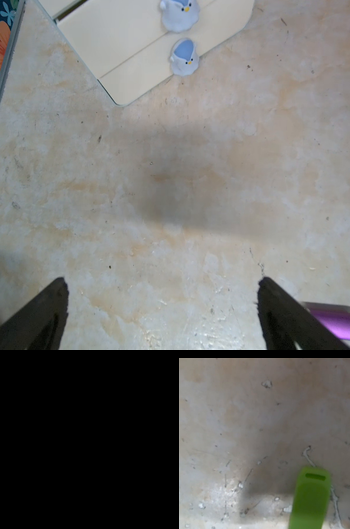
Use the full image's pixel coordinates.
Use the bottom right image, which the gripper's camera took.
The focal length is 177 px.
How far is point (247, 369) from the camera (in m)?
0.09
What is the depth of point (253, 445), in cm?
9.6
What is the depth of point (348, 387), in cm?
8.5
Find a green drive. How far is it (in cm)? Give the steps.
Location: (307, 514)
Edge pixels: (291, 512), (324, 519)
Span in the image = sqrt((324 - 291)**2 + (519 - 512)**2) = 34 px
True span ~ 1.8 cm
Depth = focal length * true span / span in the image = 177 * 1.8 / 34 = 9.4 cm
